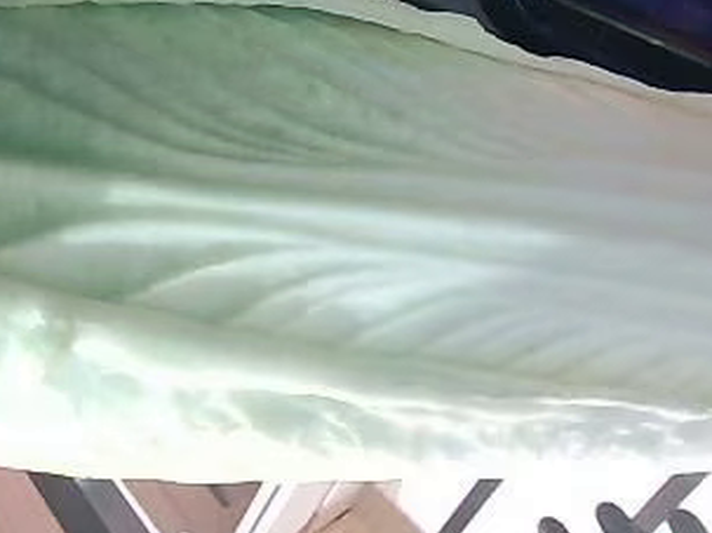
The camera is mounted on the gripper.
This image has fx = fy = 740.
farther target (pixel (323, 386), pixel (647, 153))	pixel (647, 153)
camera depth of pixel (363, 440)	118 mm
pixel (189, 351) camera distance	98 mm
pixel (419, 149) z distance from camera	117 mm
